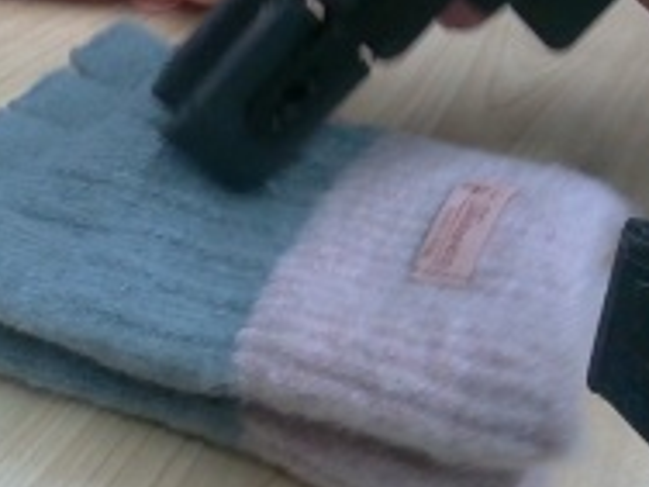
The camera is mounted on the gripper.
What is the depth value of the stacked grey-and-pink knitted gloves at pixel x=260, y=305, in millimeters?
about 138 mm
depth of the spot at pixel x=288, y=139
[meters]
about 0.156 m
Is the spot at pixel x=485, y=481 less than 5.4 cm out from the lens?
nope
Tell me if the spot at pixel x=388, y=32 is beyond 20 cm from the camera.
nope
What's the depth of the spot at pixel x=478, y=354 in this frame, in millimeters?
about 127 mm
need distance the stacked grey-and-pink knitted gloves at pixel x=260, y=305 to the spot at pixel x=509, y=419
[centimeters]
about 4.6 cm
